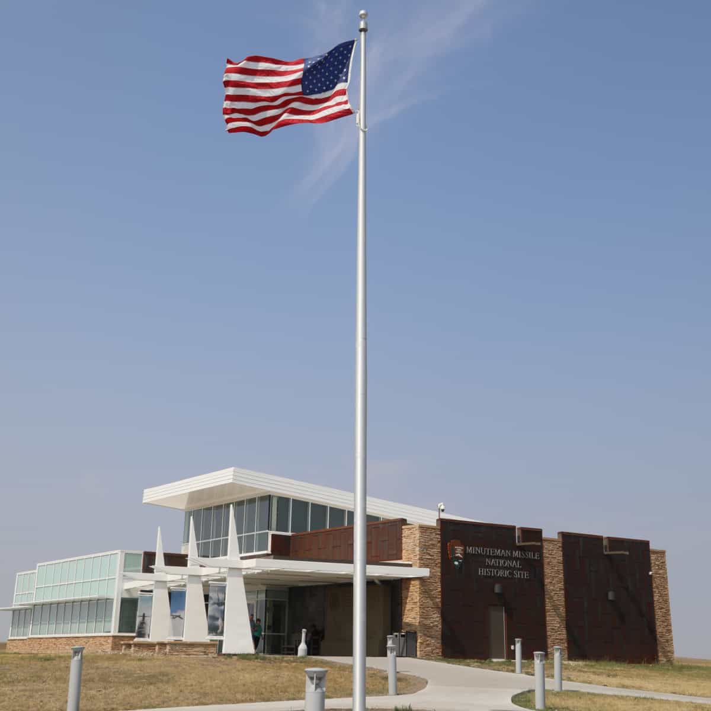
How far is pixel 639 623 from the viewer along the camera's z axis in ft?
134

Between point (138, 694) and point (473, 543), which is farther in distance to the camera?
point (473, 543)

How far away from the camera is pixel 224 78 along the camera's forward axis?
47.5ft

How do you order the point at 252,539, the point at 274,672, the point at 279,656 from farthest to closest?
the point at 252,539 > the point at 279,656 > the point at 274,672

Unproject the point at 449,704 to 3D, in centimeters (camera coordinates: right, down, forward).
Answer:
(190, 707, 1792)

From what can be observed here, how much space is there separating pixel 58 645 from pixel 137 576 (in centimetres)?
1711

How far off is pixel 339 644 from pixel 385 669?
1157 centimetres

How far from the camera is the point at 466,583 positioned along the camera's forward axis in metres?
36.4

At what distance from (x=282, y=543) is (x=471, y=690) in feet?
69.0

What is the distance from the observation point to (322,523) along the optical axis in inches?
1752

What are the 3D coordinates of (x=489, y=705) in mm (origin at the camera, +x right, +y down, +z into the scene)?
(2713, 7105, 17984)

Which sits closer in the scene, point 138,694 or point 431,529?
point 138,694

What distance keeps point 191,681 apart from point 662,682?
49.9 feet

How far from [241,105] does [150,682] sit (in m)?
14.1

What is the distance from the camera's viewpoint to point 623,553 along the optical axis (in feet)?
133

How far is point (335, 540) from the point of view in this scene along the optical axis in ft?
129

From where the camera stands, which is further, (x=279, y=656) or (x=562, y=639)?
(x=562, y=639)

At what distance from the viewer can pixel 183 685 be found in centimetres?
2078

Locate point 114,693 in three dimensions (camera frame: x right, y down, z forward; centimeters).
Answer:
(-529, 742, 1945)

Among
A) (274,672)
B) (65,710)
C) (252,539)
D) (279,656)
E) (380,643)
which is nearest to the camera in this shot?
(65,710)

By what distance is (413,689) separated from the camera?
72.2 feet

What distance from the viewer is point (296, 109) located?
565 inches

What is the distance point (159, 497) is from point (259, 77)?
36523 millimetres
